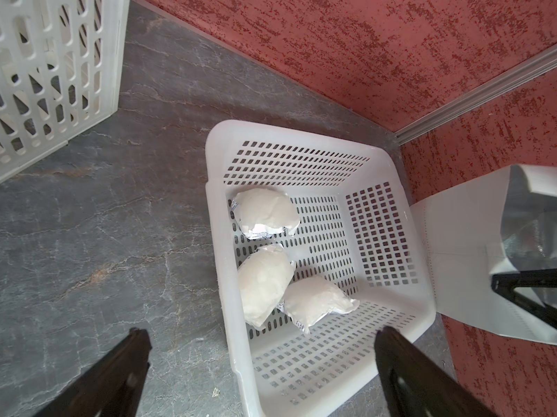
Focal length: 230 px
### Quick one: lateral offset from the jaws to the basket at (220, 259) in cm?
3.4 cm to the left or so.

### How much more must the gripper move forward for its fingers to be level with the basket at (220, 259) in cm?
About 8.9 cm.

